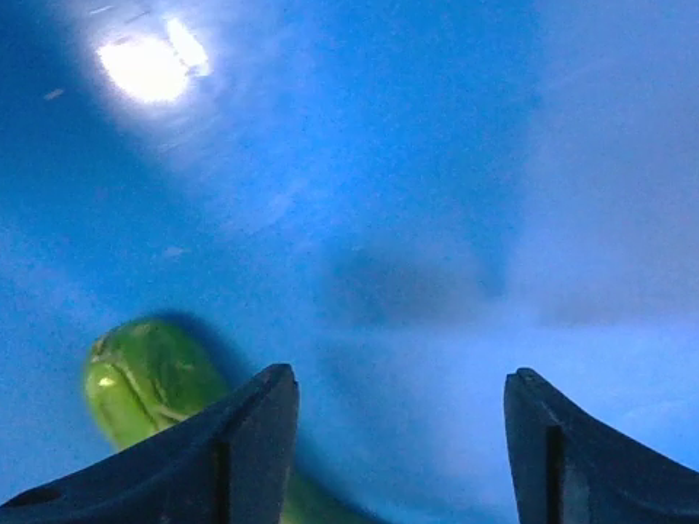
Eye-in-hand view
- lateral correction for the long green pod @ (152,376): Left by 6 cm.
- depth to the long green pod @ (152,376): 15 cm.
